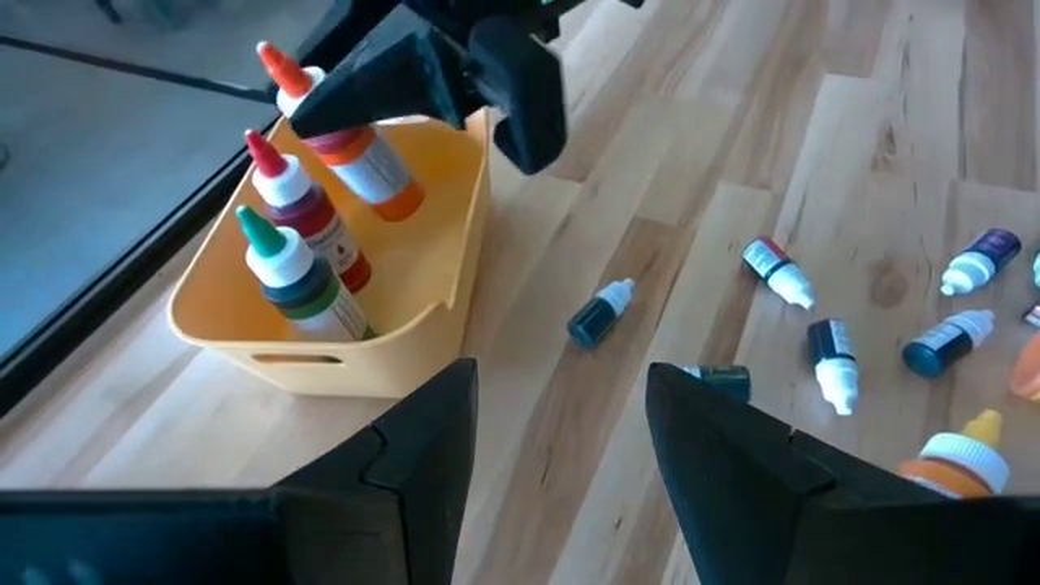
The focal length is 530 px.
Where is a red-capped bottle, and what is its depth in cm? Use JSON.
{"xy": [301, 210], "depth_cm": 29.6}
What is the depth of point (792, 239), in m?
0.328
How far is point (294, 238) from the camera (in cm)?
25.4
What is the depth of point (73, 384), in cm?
34.5
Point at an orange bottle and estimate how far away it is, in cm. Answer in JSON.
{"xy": [959, 468], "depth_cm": 20.9}
